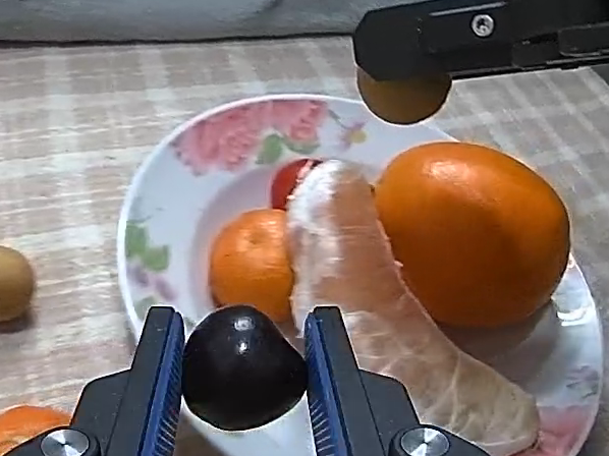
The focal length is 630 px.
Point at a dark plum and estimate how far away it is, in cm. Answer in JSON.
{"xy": [241, 369], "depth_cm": 11.0}
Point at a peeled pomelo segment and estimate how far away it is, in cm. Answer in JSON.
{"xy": [389, 314], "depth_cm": 17.3}
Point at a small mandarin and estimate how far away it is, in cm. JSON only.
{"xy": [252, 268], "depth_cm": 19.0}
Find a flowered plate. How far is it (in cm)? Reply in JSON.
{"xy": [155, 202], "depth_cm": 20.3}
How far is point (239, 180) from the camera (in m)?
0.235
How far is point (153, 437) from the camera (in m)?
0.083
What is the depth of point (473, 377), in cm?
16.9
